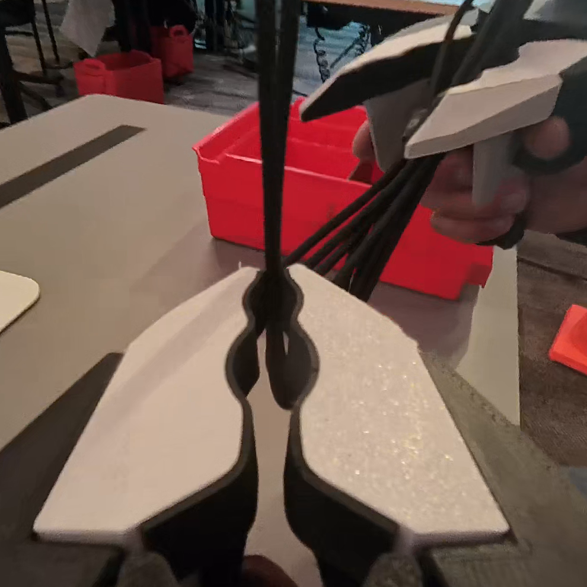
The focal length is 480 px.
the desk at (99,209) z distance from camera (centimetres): 56.0
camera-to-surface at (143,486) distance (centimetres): 6.7
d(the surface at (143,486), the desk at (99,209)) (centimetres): 55.1
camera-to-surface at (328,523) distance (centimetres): 6.8
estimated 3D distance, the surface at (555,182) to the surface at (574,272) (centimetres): 180.9
